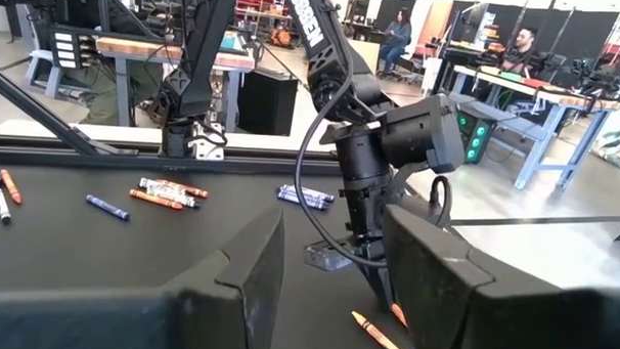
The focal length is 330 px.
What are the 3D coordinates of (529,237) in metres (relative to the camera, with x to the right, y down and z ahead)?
(1.407, 0.406, 2.152)

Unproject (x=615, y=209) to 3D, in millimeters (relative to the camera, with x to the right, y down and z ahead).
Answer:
(2481, 282, 2738)

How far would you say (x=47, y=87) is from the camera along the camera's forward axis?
2514 millimetres

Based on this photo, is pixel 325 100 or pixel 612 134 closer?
pixel 325 100

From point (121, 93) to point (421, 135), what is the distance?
73.13 inches

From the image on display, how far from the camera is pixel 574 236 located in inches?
88.71

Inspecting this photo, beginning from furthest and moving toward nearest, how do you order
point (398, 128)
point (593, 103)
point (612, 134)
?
point (612, 134) → point (593, 103) → point (398, 128)

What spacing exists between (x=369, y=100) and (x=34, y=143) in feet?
1.91

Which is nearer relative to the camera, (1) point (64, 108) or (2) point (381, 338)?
(2) point (381, 338)

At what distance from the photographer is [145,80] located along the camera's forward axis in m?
1.86

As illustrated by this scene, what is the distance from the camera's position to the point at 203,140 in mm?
648

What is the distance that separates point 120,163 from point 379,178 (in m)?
0.45

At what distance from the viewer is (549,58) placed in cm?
290.1

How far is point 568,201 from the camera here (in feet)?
8.99

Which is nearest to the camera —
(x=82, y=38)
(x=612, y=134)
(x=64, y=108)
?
(x=82, y=38)

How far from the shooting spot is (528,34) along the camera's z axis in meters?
3.25

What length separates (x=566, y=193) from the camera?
2861 millimetres

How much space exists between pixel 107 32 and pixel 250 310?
207.2cm

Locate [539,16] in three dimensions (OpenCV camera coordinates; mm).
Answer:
(2206, -1515, 3186)

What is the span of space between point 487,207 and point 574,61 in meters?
1.50

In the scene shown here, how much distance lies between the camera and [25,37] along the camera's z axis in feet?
12.19

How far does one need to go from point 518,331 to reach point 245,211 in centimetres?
49.1

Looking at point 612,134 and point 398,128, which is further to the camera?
point 612,134
